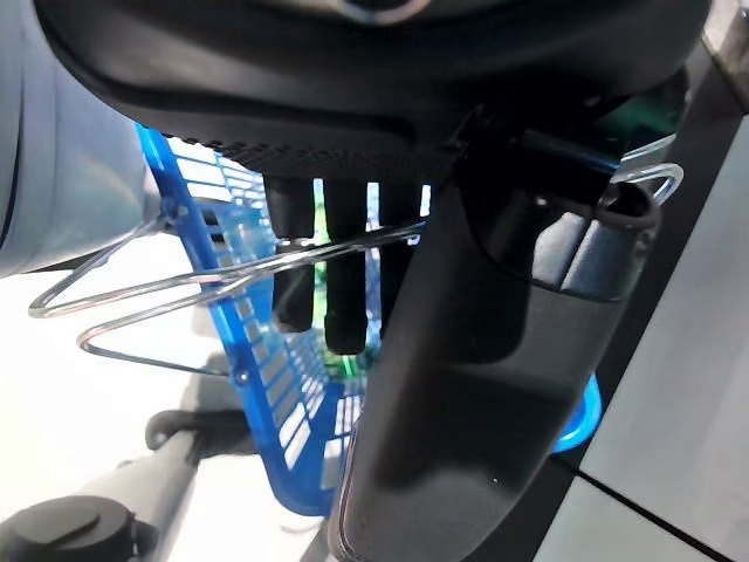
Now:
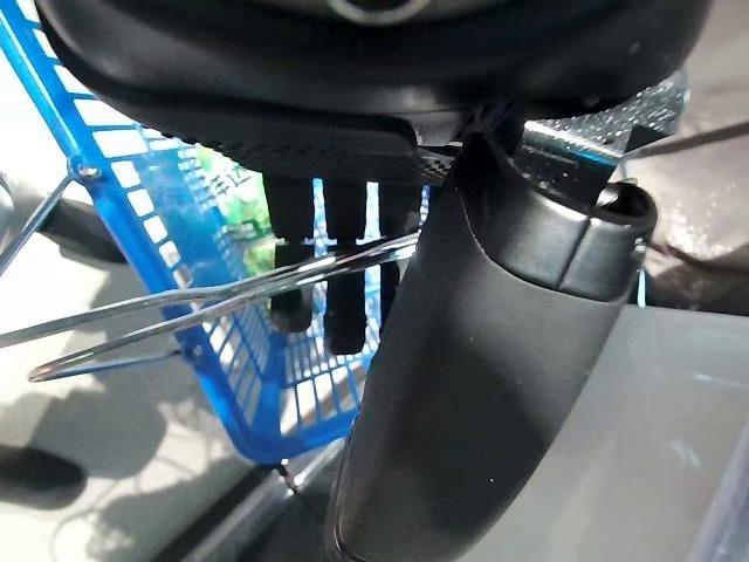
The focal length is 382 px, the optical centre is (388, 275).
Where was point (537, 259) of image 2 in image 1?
moved
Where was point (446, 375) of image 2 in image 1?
on the gripper
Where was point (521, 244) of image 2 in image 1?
moved
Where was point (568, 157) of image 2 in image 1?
moved
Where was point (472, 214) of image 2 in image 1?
on the gripper
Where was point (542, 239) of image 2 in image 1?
moved
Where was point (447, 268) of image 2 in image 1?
on the gripper
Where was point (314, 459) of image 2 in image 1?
hidden
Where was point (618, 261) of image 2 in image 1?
on the gripper
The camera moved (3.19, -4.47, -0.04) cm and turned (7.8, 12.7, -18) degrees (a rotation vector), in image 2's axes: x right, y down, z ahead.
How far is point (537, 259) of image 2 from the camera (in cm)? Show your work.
In image 1: it moved, so can't triangulate
Depth ≈ 6.4 cm
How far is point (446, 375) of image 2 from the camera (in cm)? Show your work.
In image 1: it moves with the camera, so can't triangulate
Depth ≈ 7.5 cm
